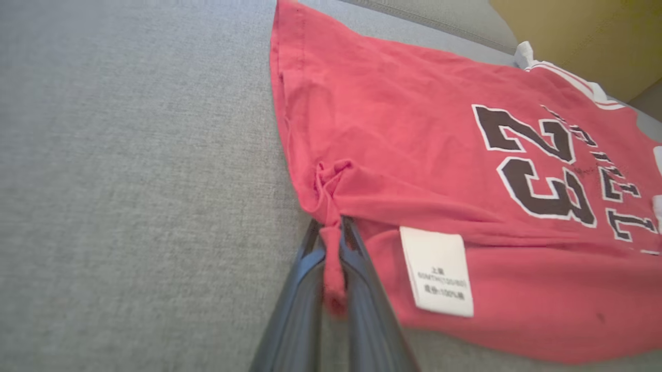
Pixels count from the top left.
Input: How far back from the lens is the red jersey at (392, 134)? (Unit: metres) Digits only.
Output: 0.152
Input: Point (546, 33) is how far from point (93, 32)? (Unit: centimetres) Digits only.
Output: 80.2
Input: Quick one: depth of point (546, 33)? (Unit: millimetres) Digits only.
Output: 548
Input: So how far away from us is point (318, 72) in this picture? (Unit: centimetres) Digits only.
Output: 16.5
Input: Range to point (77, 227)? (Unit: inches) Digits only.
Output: 3.6
